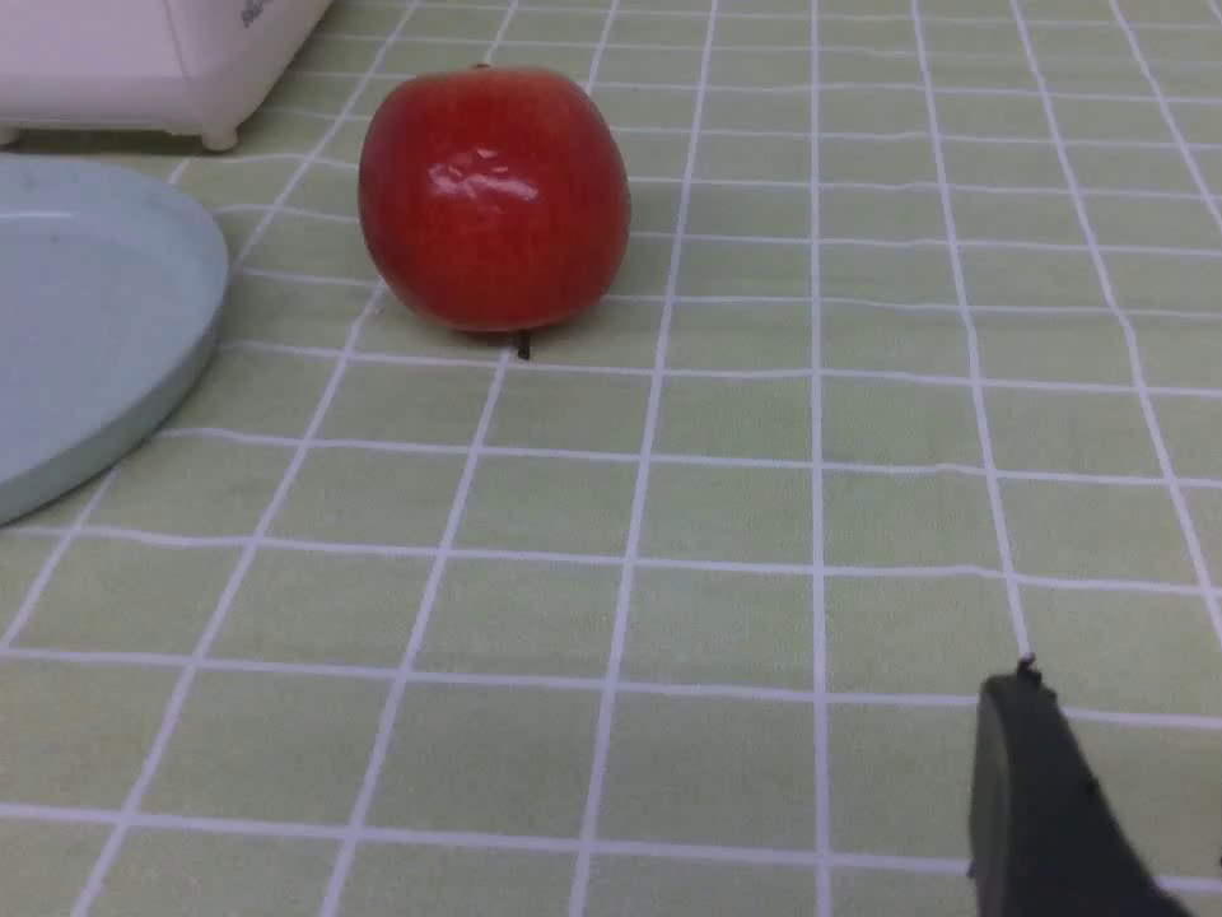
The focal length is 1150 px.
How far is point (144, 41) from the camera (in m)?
0.40
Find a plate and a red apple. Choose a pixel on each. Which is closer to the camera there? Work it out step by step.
Plate: pixel (40, 263), depth ≈ 38.8 cm
Red apple: pixel (493, 167), depth ≈ 31.0 cm
Compare the depths: 31.0 < 38.8
Answer: red apple
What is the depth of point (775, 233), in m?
0.41
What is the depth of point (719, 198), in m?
0.43
